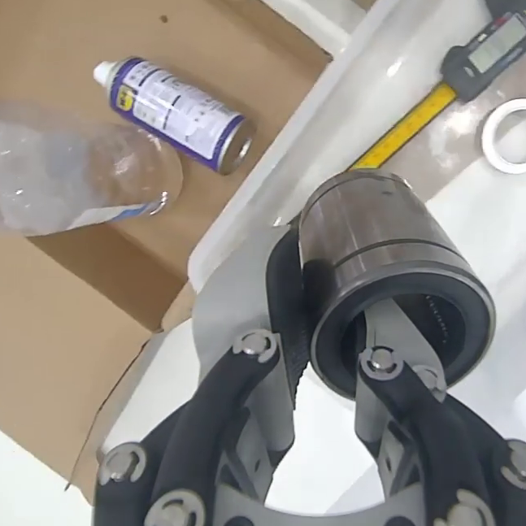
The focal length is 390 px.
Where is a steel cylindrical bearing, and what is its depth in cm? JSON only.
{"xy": [388, 278], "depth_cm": 10.7}
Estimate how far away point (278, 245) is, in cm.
12.8
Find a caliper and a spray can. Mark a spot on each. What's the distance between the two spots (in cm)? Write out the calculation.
Caliper: at (497, 46), depth ≈ 24.7 cm
Spray can: at (173, 111), depth ≈ 25.5 cm
Difference in the image plane ≈ 21.6 cm
Depth difference = 25.5 − 24.7 = 0.8 cm
Total distance = √(difference in the image plane² + depth difference²) = √(21.6² + 0.8²) = 21.6 cm
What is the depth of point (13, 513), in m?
0.435
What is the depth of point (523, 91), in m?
0.266
